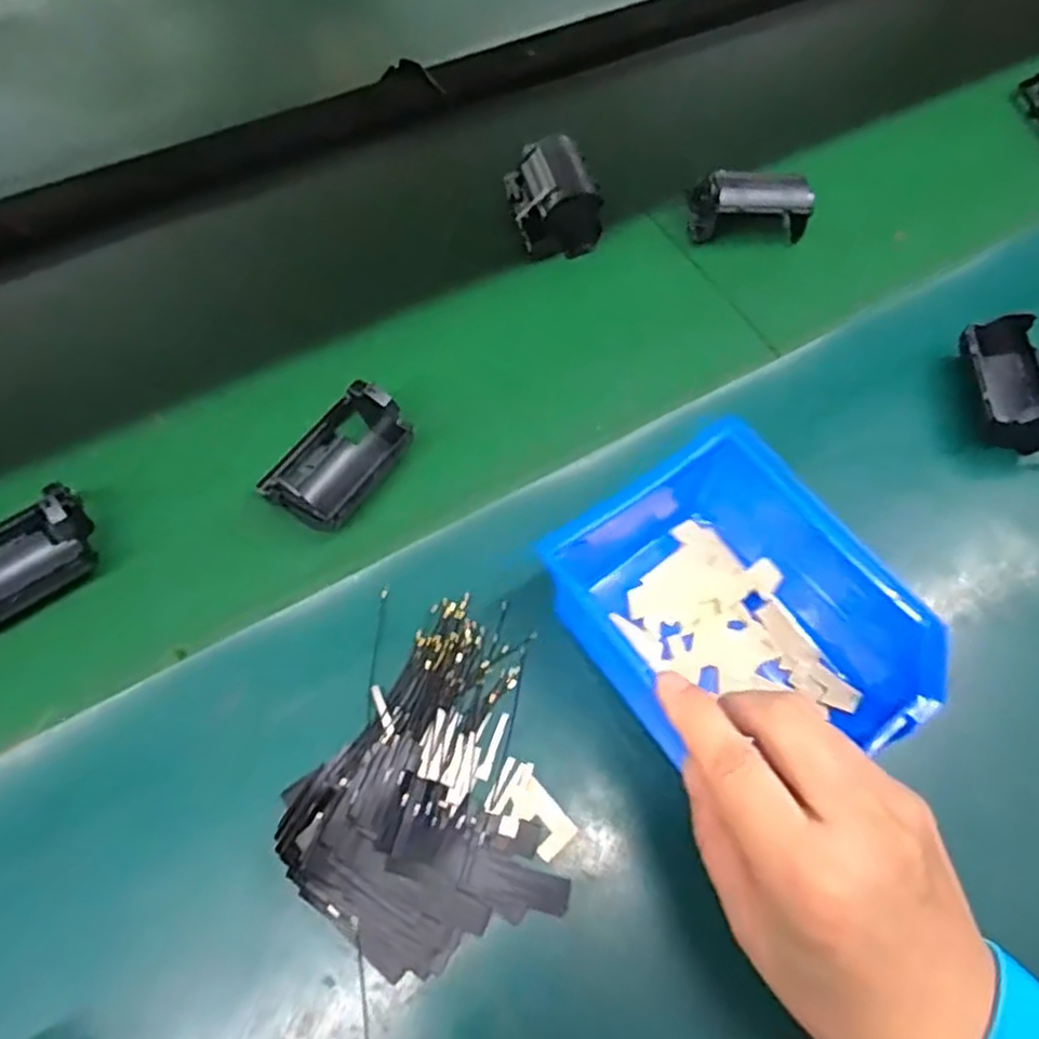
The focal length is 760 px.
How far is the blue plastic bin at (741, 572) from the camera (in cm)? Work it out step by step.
Opposite edges: (651, 470), (876, 754)
Actual size ≈ 15.3 cm
Apparent size = √((876 - 651)² + (754 - 470)²) = 362 px
Depth = focal length · actual size / apparent size = 760 · 15.3 / 362 = 32.1 cm
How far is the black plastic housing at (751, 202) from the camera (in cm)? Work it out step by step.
Opposite edges: (688, 207), (814, 207)
Actual size ≈ 8.0 cm
Apparent size = 814 - 688 = 126 px
Depth = focal length · actual size / apparent size = 760 · 8.0 / 126 = 48.3 cm
